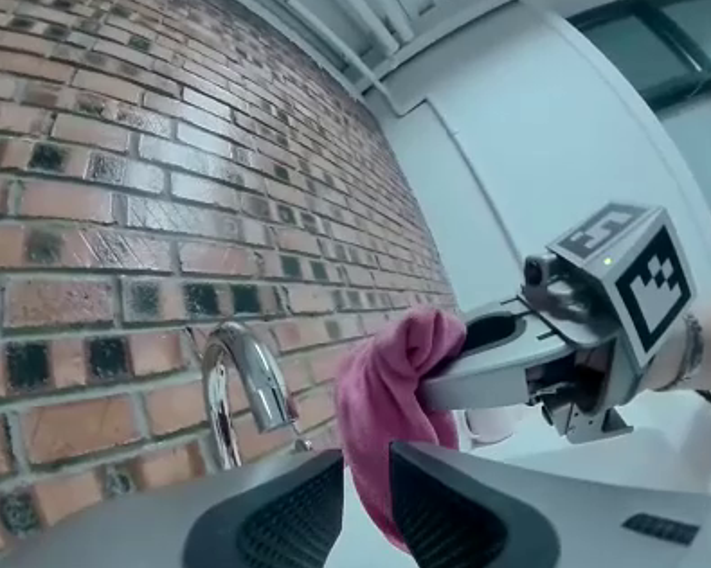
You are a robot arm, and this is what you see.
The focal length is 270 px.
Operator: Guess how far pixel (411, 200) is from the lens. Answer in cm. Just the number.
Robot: 148.5
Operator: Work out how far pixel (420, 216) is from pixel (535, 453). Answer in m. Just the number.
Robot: 1.352
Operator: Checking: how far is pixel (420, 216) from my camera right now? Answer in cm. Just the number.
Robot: 150.3
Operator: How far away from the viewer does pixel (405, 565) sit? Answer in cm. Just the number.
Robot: 23.0
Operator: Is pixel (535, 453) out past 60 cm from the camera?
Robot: nope
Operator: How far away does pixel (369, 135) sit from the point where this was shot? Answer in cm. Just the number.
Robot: 138.8
